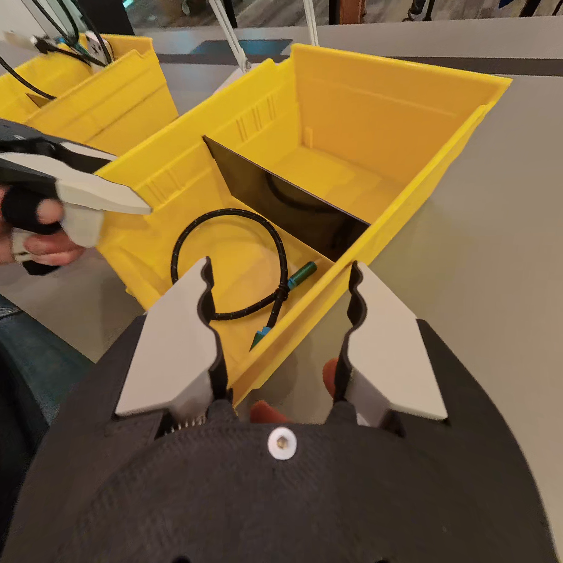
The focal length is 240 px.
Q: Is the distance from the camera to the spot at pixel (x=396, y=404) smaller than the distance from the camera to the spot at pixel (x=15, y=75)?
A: Yes.
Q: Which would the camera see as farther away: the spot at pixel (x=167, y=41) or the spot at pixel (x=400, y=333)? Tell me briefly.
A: Probably the spot at pixel (x=167, y=41).
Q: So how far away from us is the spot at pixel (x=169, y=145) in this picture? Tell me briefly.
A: Roughly 220 mm from the viewpoint.
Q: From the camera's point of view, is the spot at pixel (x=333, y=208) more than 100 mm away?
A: Yes.
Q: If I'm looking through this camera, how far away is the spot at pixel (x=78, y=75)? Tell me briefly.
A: About 435 mm.
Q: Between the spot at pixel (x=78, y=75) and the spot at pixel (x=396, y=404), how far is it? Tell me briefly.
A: Roughly 687 mm.
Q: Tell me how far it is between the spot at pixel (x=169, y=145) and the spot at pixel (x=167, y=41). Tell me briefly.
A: Roughly 708 mm.
